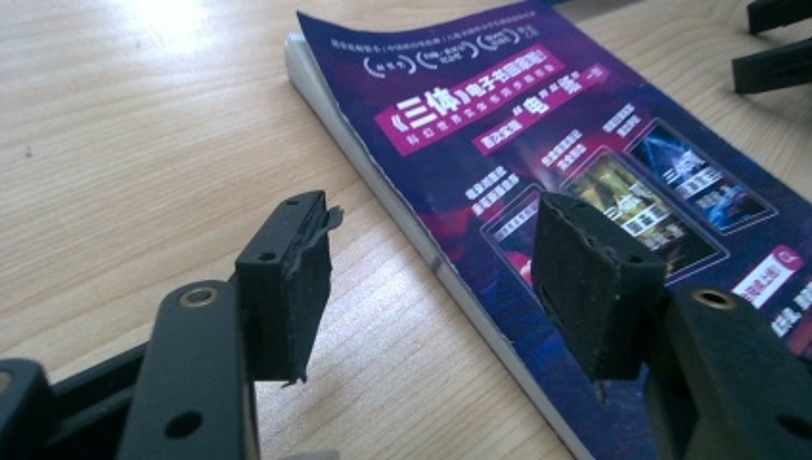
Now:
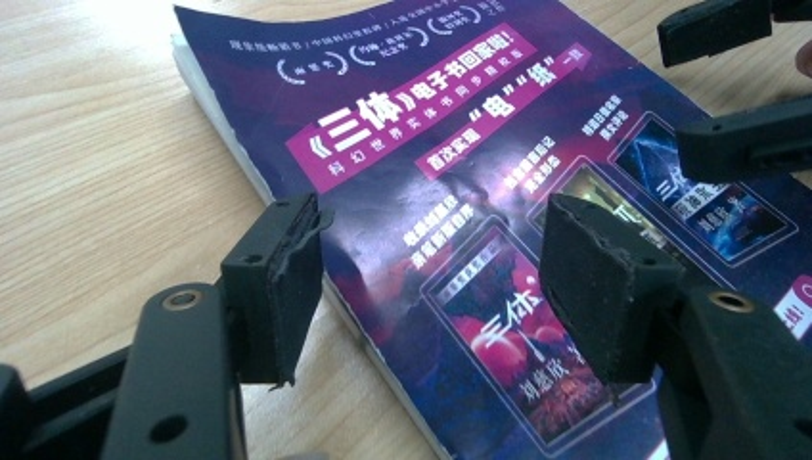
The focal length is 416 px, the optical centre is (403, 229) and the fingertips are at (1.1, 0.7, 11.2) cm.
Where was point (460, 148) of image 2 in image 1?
[506, 133]
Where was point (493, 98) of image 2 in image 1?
[531, 99]
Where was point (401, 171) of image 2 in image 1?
[461, 146]
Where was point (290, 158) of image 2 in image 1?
[378, 128]
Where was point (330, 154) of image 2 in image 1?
[407, 129]
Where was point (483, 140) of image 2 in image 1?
[524, 129]
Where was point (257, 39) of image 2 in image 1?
[349, 41]
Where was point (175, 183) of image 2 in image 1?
[280, 145]
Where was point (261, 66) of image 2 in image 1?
[352, 61]
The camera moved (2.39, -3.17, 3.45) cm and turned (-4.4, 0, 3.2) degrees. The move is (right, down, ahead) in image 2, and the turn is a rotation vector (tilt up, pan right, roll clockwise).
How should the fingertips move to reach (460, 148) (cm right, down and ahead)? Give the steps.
Same point in image 1: (506, 133)
Lens distortion: small
Corrected for the turn = (506, 133) rotated by (4.4, 0, -3.2) degrees = (502, 93)
Parallax in y = 93 - 148 = -55 px
Pixels from centre = 93 - 229 = -136 px
Depth = (focal length * move down - pixels from centre * move ahead) / parallax = (416 * (-3.17) - (-136) * 3.45) / (-55) = (-1318.72 - (-469.2)) / (-55) = -849.52 / (-55) = 15.4 cm
Right of the camera = (x - centre x) * depth / focal length = (460 - 403) * 15.4 / 416 = 2.1 cm
Down from the camera = (y - centre y) * depth / focal length = (148 - 229) * 15.4 / 416 = -3.0 cm
Offset = (right, down, depth) - fingertips = (2.1, -3.0, 15.4) - (1.1, 0.7, 11.2) = (1.0, -3.7, 4.2) cm
If I closed now, would that point be between the fingertips? no
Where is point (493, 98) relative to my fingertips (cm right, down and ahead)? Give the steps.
Same point in image 1: (531, 99)
Lens distortion: small
Corrected for the turn = (531, 99) rotated by (4.4, 0, -3.2) degrees = (526, 56)
Parallax in y = 56 - 98 = -42 px
Pixels from centre = 56 - 229 = -173 px
Depth = (focal length * move down - pixels from centre * move ahead) / parallax = (416 * (-3.17) - (-173) * 3.45) / (-42) = (-1318.72 - (-596.85)) / (-42) = -721.87 / (-42) = 17.2 cm
Right of the camera = (x - centre x) * depth / focal length = (493 - 403) * 17.2 / 416 = 3.7 cm
Down from the camera = (y - centre y) * depth / focal length = (98 - 229) * 17.2 / 416 = -5.4 cm
Offset = (right, down, depth) - fingertips = (3.7, -5.4, 17.2) - (1.1, 0.7, 11.2) = (2.6, -6.1, 6.0) cm
If I closed now, would that point be between the fingertips? no
